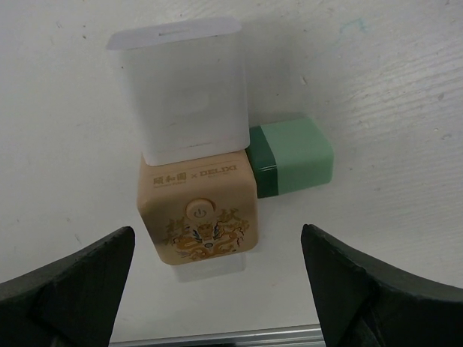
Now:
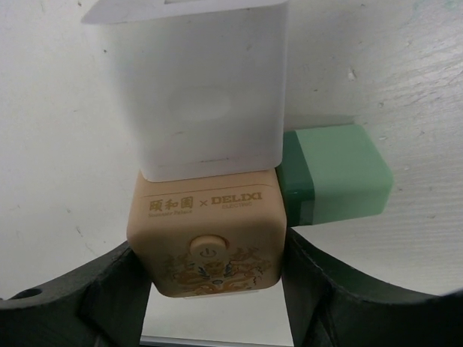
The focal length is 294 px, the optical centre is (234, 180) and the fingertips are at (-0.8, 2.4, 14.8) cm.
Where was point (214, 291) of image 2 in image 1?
[207, 256]
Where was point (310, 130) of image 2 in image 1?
[272, 124]
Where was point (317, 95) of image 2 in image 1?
[278, 98]
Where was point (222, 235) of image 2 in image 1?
[209, 198]
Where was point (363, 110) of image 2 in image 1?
[315, 108]
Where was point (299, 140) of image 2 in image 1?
[263, 131]
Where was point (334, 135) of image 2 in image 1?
[292, 126]
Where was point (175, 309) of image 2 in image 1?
[171, 305]
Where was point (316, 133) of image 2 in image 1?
[276, 125]
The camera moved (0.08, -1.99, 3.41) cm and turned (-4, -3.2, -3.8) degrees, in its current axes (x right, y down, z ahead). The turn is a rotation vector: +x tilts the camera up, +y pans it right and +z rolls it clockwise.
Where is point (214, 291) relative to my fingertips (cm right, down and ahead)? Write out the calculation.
Same point in image 1: (207, 256)
Lens distortion: small
Without the rotation = (207, 256) rotated by (4, 3.2, 3.8) degrees = (220, 233)
Disparity in y = 233 - 291 = -58 px
Pixels from centre = 233 - 180 = 53 px
Depth = (focal length * move down - pixels from centre * move ahead) / disparity = (294 * (-1.99) - 53 * 3.41) / (-58) = (-585.06 - 180.73) / (-58) = -765.79 / (-58) = 13.2 cm
Right of the camera = (x - centre x) * depth / focal length = (214 - 234) * 13.2 / 294 = -0.9 cm
Down from the camera = (y - centre y) * depth / focal length = (291 - 180) * 13.2 / 294 = 5.0 cm
Offset = (right, down, depth) - fingertips = (-0.9, 5.0, 13.2) - (-0.8, 2.4, 14.8) = (-0.1, 2.6, -1.6) cm
Would the fingertips close on that exact spot? maybe
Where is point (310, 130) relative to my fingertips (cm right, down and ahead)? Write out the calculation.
Same point in image 1: (272, 124)
Lens distortion: small
Without the rotation = (272, 124) rotated by (4, 3.2, 3.8) degrees = (294, 105)
Disparity in y = 105 - 130 = -25 px
Pixels from centre = 105 - 180 = -75 px
Depth = (focal length * move down - pixels from centre * move ahead) / disparity = (294 * (-1.99) - (-75) * 3.41) / (-25) = (-585.06 - (-255.75)) / (-25) = -329.31 / (-25) = 13.2 cm
Right of the camera = (x - centre x) * depth / focal length = (310 - 234) * 13.2 / 294 = 3.4 cm
Down from the camera = (y - centre y) * depth / focal length = (130 - 180) * 13.2 / 294 = -2.2 cm
Offset = (right, down, depth) - fingertips = (3.4, -2.2, 13.2) - (-0.8, 2.4, 14.8) = (4.2, -4.6, -1.6) cm
Would the fingertips close on that exact spot? no
